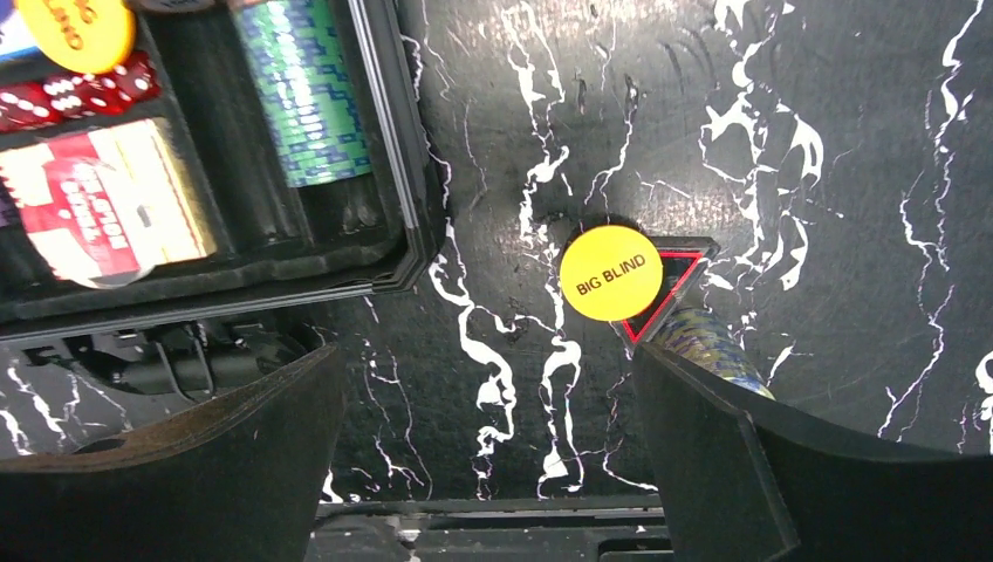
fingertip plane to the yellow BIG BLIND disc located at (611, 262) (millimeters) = 78
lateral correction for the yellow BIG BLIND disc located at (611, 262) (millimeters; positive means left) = -63
